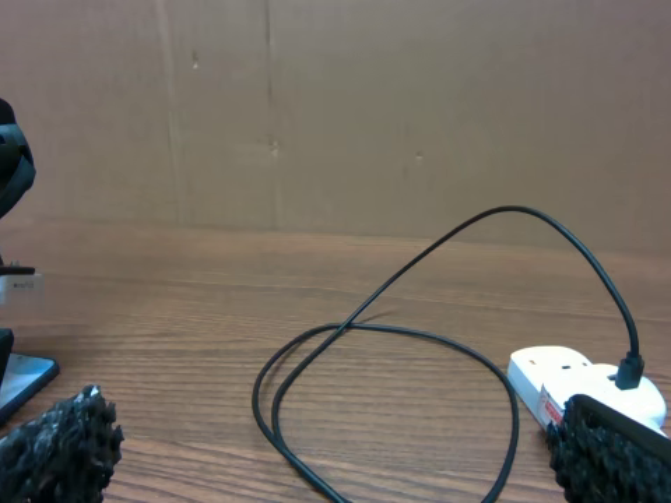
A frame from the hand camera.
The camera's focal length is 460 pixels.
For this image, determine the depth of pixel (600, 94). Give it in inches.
20.5 inches.
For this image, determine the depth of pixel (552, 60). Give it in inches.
20.3 inches.
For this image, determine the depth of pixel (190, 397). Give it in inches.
13.9 inches.
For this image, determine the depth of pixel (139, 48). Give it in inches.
22.9 inches.
